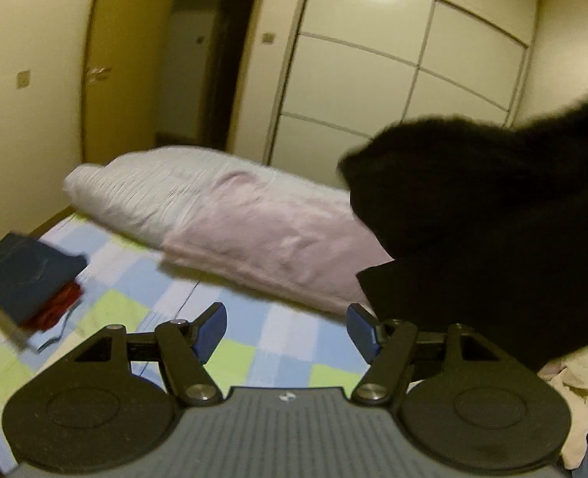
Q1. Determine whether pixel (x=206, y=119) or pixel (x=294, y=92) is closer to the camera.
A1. The closer one is pixel (x=294, y=92).

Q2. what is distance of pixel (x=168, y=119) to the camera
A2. Pixel (x=168, y=119) sits about 3.07 m away.

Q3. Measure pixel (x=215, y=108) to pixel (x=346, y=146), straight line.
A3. It's about 1.92 m.

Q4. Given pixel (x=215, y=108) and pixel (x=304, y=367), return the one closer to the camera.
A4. Closer: pixel (x=304, y=367)

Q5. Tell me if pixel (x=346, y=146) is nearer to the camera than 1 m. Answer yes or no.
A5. No.

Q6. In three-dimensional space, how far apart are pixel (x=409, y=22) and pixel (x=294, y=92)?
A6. It's about 1.05 m.

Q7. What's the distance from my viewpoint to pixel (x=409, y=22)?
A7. Its depth is about 1.56 m.

